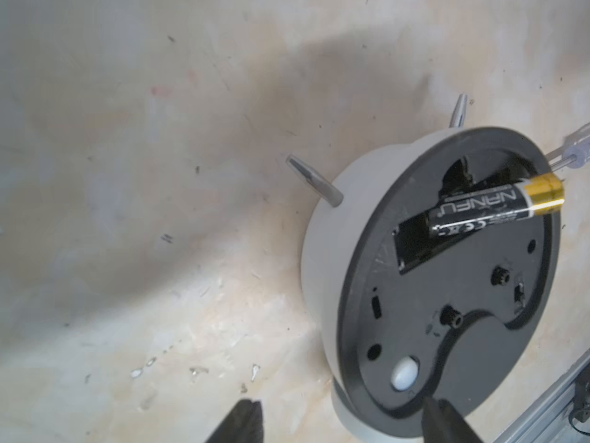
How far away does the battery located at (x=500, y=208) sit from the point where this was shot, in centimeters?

It's roughly 9.6 centimeters from the lens.

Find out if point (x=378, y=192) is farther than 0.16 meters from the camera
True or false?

False.

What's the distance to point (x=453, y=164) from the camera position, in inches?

3.8 inches.

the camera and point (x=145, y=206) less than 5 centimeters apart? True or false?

False.

